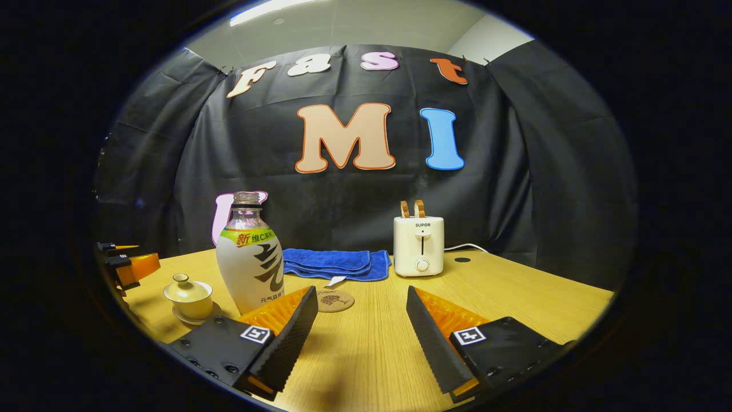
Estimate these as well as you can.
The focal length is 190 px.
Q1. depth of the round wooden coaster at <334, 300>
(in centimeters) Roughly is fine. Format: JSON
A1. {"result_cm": 33}

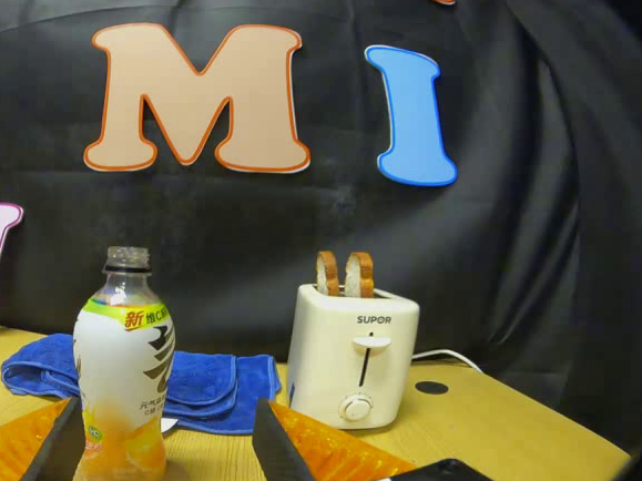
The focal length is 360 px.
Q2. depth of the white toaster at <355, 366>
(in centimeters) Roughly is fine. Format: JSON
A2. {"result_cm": 39}

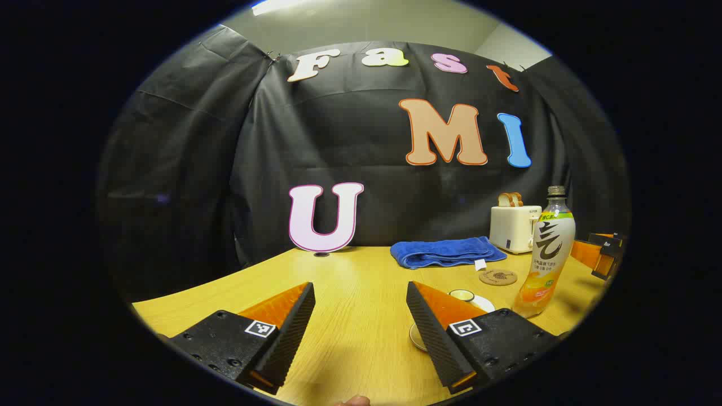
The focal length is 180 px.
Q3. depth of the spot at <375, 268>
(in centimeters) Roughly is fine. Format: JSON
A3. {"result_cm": 47}

